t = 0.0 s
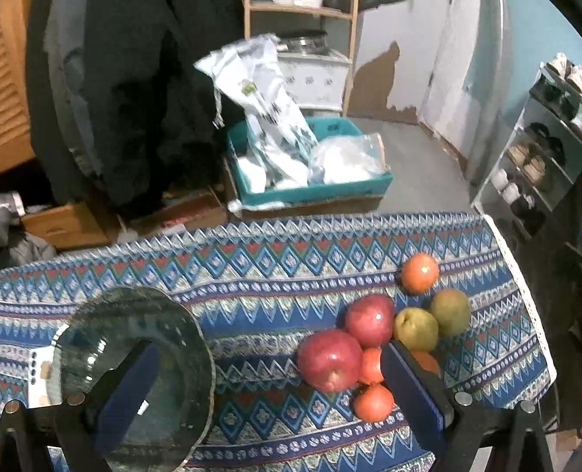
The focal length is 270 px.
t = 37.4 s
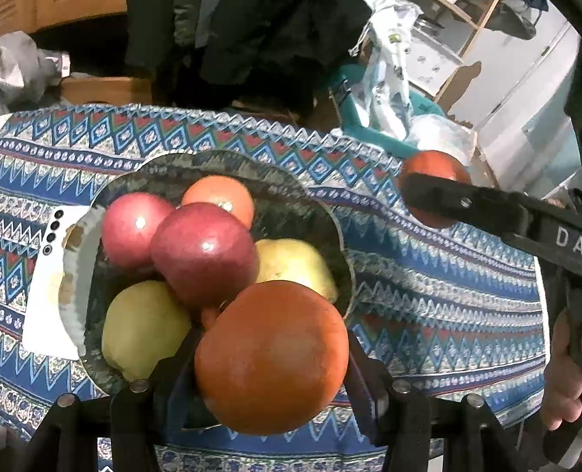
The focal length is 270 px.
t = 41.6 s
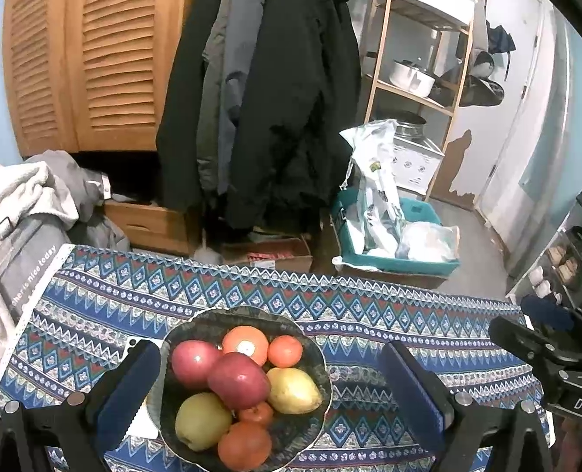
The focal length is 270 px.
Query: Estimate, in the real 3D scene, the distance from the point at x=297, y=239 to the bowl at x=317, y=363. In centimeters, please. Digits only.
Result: 59.4
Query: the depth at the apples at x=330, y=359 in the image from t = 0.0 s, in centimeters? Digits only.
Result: 25.1
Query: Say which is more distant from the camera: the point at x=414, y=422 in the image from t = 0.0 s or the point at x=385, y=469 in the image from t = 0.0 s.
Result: point at x=385, y=469 in the image from t = 0.0 s
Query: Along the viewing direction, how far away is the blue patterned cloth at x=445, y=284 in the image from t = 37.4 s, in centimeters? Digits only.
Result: 33.2
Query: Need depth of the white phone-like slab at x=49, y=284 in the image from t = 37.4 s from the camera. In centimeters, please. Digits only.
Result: 17.2
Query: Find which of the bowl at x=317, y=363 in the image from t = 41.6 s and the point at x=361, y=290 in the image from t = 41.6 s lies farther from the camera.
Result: point at x=361, y=290 in the image from t = 41.6 s
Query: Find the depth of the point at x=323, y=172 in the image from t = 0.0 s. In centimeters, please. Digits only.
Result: 58.0
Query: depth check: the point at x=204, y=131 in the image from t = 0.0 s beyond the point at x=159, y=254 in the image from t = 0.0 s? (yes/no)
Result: Yes
